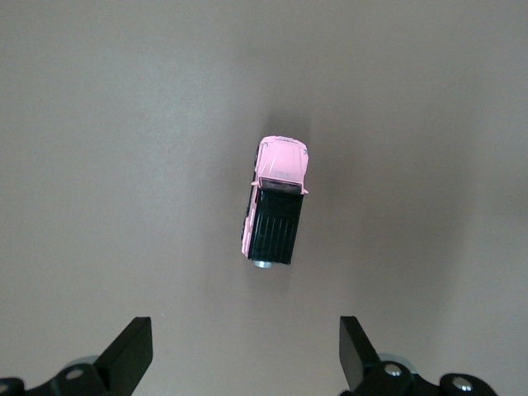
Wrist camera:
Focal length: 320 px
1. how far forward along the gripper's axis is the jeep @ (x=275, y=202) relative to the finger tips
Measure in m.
0.140 meters
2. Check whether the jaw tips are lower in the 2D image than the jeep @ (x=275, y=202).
Yes
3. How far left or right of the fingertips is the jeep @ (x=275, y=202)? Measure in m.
Right 0.018 meters
